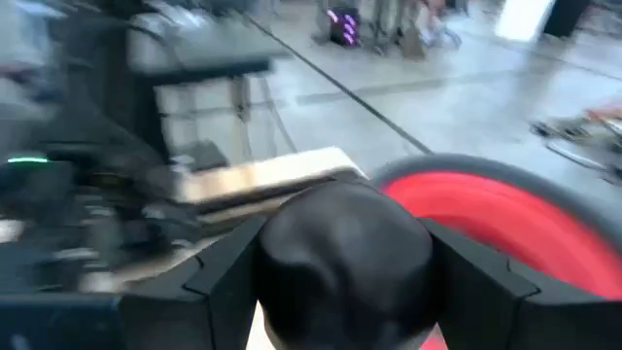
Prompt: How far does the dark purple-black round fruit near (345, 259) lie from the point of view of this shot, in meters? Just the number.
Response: 0.080

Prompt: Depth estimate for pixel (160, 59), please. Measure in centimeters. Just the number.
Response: 72.2

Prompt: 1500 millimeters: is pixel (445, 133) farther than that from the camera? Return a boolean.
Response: true

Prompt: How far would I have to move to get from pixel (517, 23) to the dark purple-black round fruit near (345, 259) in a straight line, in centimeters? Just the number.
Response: 617.5

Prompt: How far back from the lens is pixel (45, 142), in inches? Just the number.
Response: 11.1

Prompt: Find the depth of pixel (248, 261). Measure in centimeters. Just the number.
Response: 8.7

